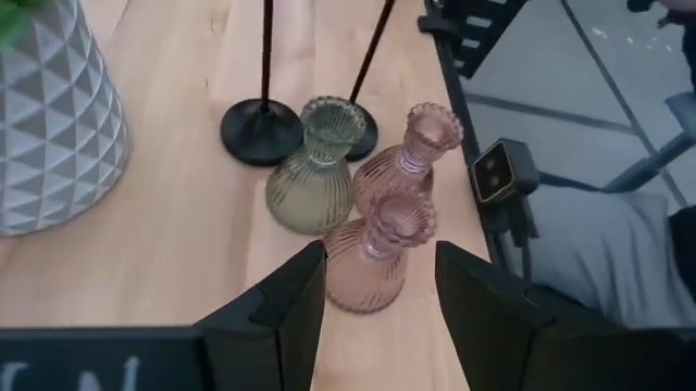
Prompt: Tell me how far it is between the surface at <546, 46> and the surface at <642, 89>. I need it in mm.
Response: 710 millimetres.

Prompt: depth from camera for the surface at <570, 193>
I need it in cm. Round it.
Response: 67 centimetres.

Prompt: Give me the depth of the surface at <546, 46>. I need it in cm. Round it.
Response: 226 centimetres.

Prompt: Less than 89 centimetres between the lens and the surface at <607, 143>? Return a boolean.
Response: False

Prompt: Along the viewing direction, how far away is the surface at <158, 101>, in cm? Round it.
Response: 29 centimetres.

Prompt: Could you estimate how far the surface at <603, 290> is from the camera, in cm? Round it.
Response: 61 centimetres.

